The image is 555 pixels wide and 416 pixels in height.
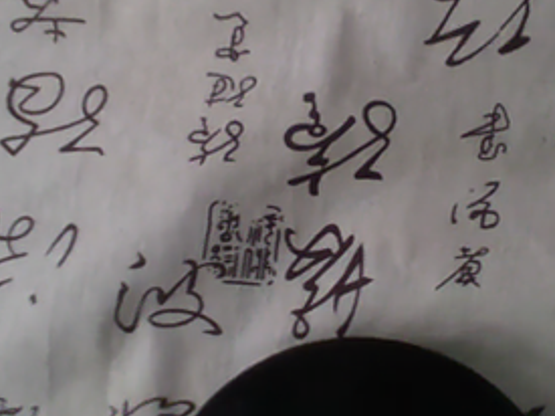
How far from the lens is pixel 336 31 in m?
0.330

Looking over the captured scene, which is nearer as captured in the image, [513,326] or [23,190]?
[513,326]

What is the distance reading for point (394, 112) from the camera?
1.085ft

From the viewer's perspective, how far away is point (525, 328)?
0.324 m

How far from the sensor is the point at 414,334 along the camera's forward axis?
1.078 feet

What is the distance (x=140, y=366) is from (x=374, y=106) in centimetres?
12.9

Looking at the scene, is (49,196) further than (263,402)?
Yes

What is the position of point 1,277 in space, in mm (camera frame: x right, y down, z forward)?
(-102, 26, 345)

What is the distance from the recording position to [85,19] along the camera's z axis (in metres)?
0.347

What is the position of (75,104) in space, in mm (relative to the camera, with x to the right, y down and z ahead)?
(-75, -39, 347)

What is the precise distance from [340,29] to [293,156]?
0.049 meters

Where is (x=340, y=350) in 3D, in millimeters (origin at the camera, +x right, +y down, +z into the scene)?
(22, 49, 315)

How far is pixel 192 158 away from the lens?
1.104 ft

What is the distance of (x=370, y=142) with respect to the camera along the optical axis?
332 millimetres

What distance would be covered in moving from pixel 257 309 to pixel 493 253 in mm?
89

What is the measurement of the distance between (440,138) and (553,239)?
0.181 ft

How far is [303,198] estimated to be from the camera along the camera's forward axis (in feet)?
1.101

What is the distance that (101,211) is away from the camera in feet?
1.118

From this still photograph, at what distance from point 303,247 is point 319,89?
0.058 meters

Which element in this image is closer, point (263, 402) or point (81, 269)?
point (263, 402)
